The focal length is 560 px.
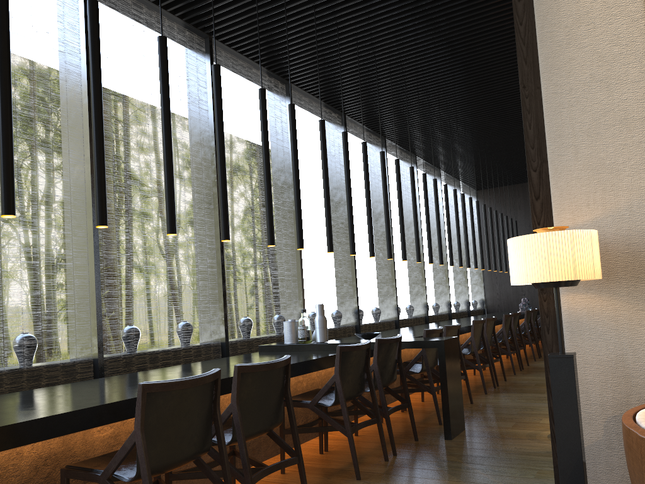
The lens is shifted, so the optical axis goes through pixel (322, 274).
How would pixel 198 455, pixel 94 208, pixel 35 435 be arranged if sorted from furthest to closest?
pixel 94 208 → pixel 198 455 → pixel 35 435

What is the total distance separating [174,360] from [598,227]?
371cm

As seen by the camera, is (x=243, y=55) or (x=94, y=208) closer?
(x=94, y=208)

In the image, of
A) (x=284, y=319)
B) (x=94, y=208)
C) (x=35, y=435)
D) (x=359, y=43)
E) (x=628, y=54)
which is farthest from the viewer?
(x=284, y=319)

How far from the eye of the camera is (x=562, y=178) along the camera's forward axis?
2.74m

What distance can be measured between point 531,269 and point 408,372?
9.20ft

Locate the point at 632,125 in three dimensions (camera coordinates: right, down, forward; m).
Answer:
(1.44, -0.70, 2.60)

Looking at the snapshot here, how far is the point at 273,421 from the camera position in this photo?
291 centimetres

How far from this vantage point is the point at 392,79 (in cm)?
718

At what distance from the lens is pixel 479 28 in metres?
6.01

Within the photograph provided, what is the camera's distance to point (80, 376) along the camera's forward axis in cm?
421

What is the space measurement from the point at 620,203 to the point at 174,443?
228 cm

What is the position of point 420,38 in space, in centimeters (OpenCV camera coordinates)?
(108, -260, 613)

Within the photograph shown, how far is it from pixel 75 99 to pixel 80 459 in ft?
9.83

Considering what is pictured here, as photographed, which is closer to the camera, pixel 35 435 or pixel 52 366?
pixel 35 435

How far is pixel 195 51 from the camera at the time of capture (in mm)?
5849

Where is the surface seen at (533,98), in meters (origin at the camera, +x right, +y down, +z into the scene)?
(1.07, -0.89, 2.81)

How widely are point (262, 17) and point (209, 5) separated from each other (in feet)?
1.87

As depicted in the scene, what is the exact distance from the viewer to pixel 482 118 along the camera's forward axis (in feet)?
29.4

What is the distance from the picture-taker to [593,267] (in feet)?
7.61

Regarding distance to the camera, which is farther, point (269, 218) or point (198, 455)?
point (269, 218)

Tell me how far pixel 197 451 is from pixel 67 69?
3.36 m

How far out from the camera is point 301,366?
3.91 meters
